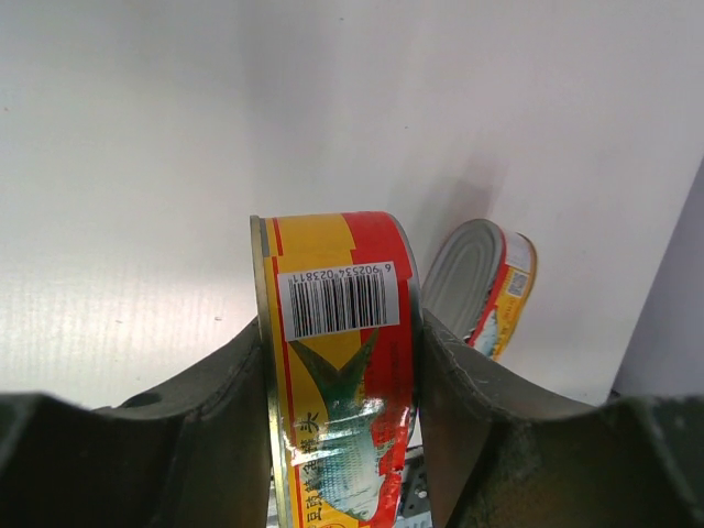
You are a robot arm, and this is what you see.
<question>Okay, the spot at pixel [376, 219] versus the spot at pixel [537, 103]: which one's closer to the camera?</question>
<answer>spot at pixel [376, 219]</answer>
<question>Depth reading at the spot at pixel [238, 491]? (Unit: millimetres) No need to be exact.</question>
<answer>80</answer>
<question>distance from camera to the spot at pixel [19, 472]? (Unit: millimetres) No need to be exact.</question>
<answer>34</answer>
